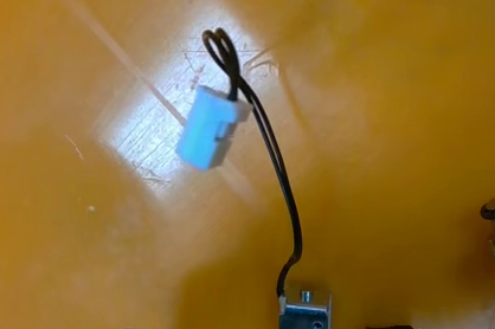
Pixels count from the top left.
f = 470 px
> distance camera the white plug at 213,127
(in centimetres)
Approximately 10 cm.
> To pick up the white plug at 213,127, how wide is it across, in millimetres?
Approximately 10 mm.
